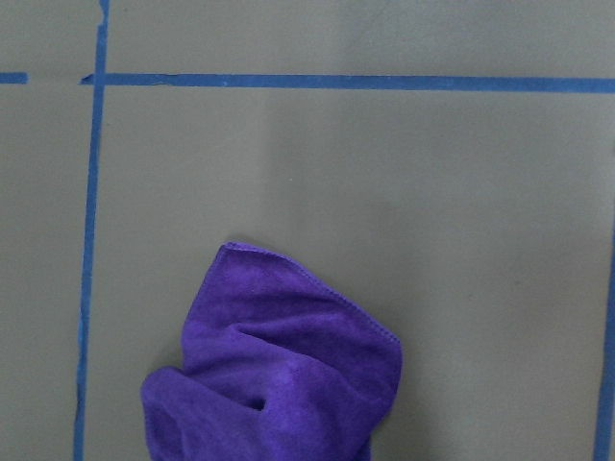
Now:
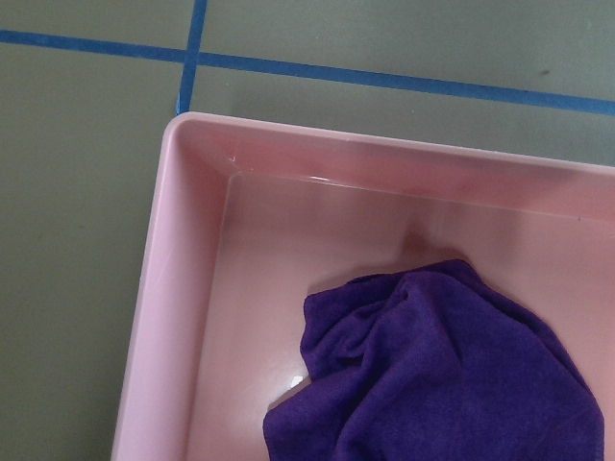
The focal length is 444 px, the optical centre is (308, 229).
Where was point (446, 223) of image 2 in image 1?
out of view
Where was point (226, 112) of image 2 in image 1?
out of view
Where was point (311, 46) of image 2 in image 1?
out of view
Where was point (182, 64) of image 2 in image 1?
out of view
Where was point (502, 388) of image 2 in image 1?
out of view
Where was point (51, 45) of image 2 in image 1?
[459, 87]
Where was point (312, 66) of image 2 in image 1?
out of view
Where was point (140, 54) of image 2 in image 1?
[571, 87]
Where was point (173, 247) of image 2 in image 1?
out of view
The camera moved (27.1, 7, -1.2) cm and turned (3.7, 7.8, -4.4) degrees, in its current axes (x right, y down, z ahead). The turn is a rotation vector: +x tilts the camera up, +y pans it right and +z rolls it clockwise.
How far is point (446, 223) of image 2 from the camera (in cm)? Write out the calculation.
In image 1: out of view, so can't triangulate
Estimated depth ≈ 31.5 cm
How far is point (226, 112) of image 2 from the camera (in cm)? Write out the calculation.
In image 1: out of view, so can't triangulate
Estimated depth ≈ 33.4 cm
